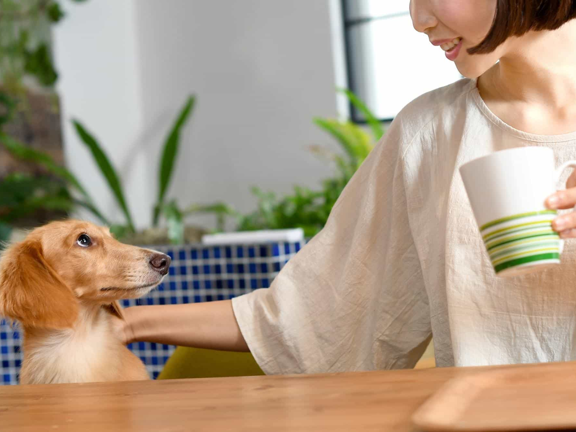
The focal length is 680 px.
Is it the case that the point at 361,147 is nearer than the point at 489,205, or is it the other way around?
the point at 489,205

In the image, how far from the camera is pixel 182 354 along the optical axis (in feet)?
3.91

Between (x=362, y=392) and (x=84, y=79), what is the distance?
15.2ft

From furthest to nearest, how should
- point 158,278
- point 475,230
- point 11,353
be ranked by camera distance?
1. point 11,353
2. point 158,278
3. point 475,230

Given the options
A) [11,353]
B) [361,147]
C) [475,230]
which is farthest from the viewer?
[361,147]

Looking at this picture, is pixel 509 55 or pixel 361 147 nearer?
pixel 509 55

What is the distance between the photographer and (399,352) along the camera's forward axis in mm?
1043

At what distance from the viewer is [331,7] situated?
436 cm

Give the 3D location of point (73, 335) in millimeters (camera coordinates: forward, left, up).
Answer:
(1119, 352, -197)

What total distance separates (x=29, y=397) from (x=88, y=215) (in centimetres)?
443

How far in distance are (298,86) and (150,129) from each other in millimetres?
1301

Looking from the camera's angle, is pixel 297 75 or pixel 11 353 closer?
pixel 11 353

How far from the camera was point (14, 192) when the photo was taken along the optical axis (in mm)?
3984

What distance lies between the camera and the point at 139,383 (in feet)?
2.18

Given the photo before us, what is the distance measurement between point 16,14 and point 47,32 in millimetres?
217

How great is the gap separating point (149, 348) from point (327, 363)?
3.37 ft

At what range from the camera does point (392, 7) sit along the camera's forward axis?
4438mm

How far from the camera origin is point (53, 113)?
459 centimetres

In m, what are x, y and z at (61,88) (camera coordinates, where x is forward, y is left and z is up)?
(4.64, 1.54, 0.87)

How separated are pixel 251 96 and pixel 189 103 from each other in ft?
1.40

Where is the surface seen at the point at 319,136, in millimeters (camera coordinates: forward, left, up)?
(4487, -207, 525)

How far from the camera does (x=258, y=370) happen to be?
1.14 m

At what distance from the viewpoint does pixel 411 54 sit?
4407 millimetres
